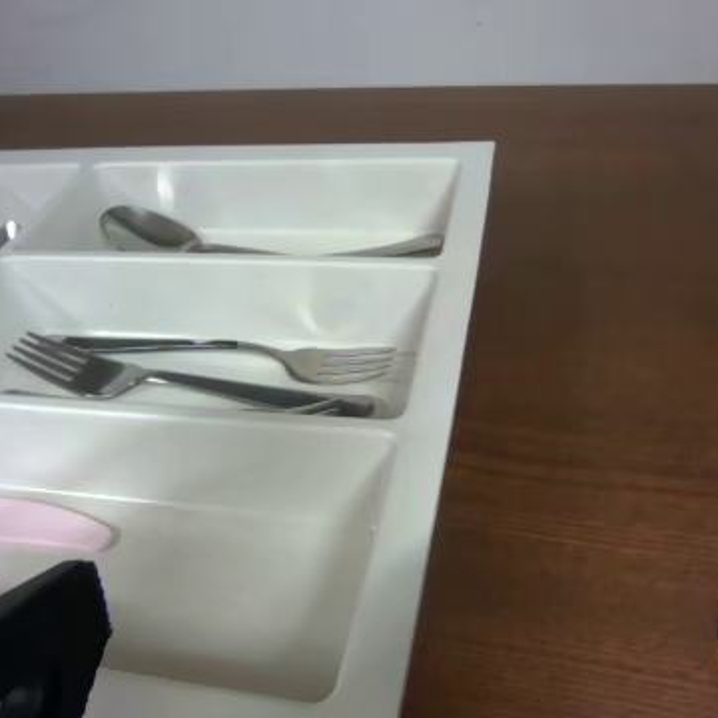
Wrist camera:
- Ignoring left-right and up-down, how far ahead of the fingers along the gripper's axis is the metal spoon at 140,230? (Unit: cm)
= 32.7
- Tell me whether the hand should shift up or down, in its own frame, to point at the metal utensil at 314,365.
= down
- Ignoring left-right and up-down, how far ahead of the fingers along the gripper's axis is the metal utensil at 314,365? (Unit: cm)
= 22.5
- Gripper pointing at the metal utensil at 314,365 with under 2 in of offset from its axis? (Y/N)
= N.
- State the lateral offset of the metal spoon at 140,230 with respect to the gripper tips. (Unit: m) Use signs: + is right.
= -0.169
